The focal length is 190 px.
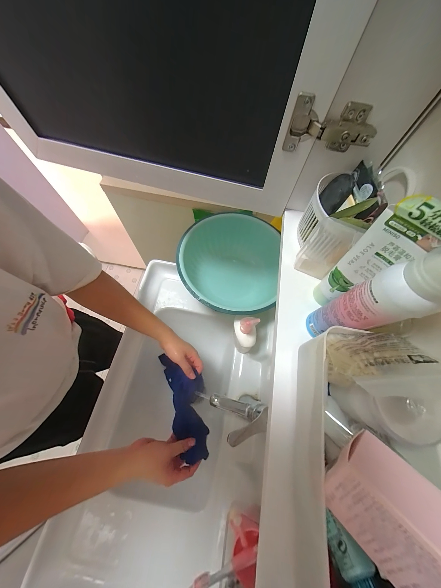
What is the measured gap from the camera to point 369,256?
7.97 inches

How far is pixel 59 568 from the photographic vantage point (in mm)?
384

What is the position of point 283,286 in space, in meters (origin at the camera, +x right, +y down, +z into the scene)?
(0.111, -0.013, 0.331)

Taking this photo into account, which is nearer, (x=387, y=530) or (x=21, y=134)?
(x=387, y=530)

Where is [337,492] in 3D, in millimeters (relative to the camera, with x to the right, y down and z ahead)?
(84, 142, 135)

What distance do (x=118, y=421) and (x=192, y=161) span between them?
0.69 metres

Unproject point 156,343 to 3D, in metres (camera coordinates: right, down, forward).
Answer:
(-0.225, 0.173, 0.657)

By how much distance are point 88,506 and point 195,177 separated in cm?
78.8

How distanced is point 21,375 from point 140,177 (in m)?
0.39

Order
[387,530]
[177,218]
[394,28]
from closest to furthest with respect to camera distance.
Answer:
[387,530] < [394,28] < [177,218]

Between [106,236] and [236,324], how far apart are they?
1.79m

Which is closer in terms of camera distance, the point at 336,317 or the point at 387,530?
the point at 387,530

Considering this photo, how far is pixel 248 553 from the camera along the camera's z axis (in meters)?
0.34

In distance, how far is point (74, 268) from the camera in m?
0.34

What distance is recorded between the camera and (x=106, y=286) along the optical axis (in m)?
0.41

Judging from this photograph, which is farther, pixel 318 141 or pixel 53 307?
pixel 53 307

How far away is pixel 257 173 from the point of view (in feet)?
1.06

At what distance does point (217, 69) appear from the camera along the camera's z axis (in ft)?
0.38

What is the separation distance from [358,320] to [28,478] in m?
0.53

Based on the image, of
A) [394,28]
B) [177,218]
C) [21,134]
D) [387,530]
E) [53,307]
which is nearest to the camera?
[387,530]

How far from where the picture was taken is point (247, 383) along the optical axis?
579 millimetres

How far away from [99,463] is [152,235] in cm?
85.4

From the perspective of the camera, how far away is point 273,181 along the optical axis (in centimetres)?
32.4
